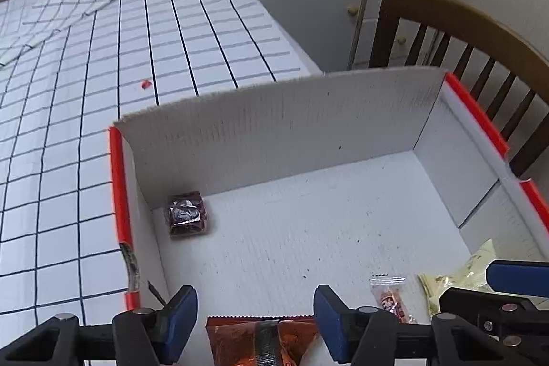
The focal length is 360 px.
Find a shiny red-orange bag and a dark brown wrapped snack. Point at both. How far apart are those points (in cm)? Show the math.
Shiny red-orange bag: pixel (262, 360), depth: about 18.6 cm
Dark brown wrapped snack: pixel (185, 214), depth: about 28.0 cm
Difference across the image: about 9.9 cm
Depth difference = 28.0 - 18.6 = 9.4 cm
Distance = sqrt(difference across the image^2 + depth difference^2) = sqrt(9.9^2 + 9.4^2) = 13.7 cm
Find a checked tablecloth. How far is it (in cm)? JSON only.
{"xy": [21, 128], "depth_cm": 37.1}
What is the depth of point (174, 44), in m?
0.453
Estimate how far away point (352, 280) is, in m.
0.276
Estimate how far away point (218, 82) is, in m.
0.406
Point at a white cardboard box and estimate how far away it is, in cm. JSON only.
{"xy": [284, 119], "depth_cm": 26.7}
